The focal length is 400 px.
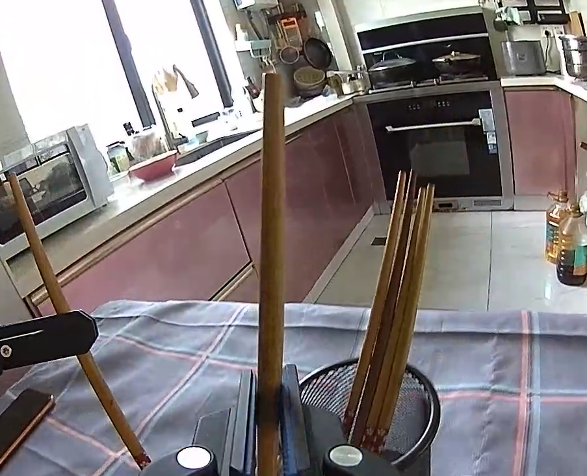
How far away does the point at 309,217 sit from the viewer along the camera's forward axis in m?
1.814

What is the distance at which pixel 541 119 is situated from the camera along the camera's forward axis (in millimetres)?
1844

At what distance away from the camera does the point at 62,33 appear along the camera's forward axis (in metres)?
1.388

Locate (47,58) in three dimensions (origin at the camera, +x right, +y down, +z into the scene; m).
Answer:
(-1.005, -0.795, 1.331)

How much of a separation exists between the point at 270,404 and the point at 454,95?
231.3cm

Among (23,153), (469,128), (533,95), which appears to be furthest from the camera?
(469,128)

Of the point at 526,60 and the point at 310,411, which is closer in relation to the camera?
the point at 310,411

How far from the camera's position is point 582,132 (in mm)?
1500

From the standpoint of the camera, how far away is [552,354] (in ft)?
0.936

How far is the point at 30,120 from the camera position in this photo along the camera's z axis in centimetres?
126.6

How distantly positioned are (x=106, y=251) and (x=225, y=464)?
2.918 ft

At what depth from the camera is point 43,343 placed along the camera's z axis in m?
0.134

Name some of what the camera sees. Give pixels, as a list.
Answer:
- mesh holder (417, 418)

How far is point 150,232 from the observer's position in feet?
3.237

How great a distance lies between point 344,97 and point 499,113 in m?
0.966

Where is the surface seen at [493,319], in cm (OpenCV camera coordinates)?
(19.3, 7.3, 34.3)

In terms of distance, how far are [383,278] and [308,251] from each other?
5.136 feet

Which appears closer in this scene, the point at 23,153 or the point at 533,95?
the point at 23,153
